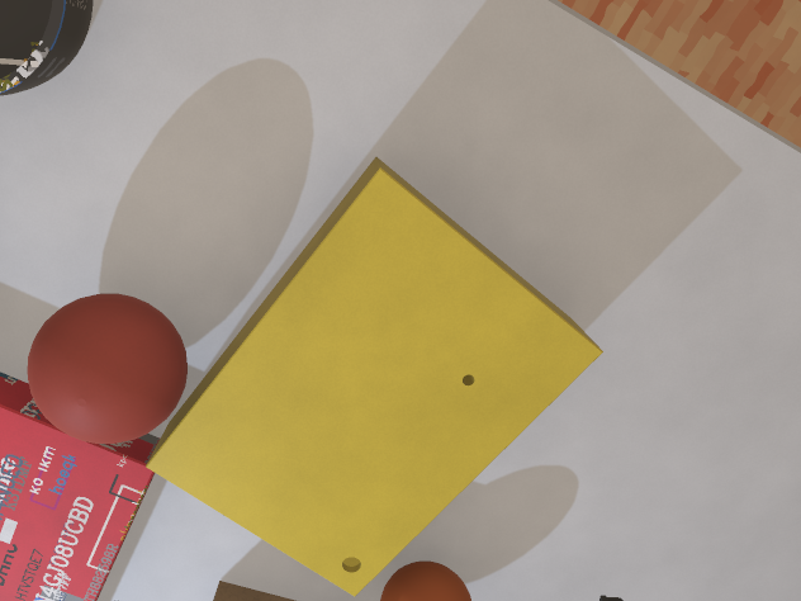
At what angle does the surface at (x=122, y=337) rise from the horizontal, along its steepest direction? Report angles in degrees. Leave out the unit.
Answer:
53
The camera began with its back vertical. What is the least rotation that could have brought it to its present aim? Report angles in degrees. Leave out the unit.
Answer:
71
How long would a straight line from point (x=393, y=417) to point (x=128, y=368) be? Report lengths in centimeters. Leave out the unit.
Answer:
10
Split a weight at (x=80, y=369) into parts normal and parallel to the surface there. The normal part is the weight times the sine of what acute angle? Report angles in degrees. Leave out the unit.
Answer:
67
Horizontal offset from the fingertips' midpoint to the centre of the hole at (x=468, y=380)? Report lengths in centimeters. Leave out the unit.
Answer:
4
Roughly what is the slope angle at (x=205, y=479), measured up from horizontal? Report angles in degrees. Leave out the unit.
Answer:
0
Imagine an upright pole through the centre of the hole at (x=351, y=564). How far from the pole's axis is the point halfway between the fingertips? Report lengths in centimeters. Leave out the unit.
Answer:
7
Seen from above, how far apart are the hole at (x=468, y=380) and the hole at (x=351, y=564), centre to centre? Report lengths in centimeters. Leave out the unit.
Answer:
10
